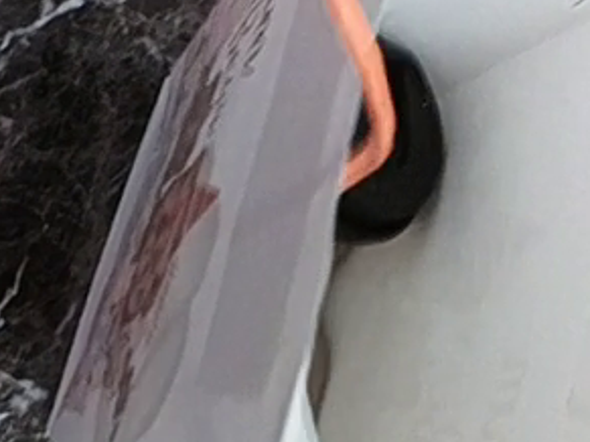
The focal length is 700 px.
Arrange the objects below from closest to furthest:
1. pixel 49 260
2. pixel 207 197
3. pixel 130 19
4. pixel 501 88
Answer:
1. pixel 207 197
2. pixel 501 88
3. pixel 49 260
4. pixel 130 19

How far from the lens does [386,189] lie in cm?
27.4

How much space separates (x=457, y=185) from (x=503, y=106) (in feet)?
0.124

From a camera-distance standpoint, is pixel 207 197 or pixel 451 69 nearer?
pixel 207 197

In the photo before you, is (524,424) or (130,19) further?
(130,19)

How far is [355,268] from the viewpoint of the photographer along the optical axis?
1.073 ft

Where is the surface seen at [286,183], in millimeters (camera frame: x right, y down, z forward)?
(-2, -7, 131)

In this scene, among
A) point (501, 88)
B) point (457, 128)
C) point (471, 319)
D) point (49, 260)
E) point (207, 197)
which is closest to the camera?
point (207, 197)

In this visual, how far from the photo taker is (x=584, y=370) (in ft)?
0.622

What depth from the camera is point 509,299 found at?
23.2 centimetres

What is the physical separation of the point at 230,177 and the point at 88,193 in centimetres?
21.1

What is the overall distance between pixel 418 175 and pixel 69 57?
210 mm

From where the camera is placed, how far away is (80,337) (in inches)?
12.87

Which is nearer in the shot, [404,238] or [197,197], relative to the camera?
[197,197]

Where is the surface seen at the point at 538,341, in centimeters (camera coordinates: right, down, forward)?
(7.8, 3.7, 21.2)

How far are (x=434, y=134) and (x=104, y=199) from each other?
0.179m

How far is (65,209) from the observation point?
0.355m

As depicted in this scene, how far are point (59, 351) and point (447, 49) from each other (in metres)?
0.238

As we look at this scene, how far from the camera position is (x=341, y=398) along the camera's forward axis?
29.4 centimetres

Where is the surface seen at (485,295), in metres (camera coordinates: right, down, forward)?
(0.069, 0.026, 0.244)

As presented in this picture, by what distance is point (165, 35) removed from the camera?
39.6cm

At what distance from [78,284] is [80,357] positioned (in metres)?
0.060

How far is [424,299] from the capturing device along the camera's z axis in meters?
0.275
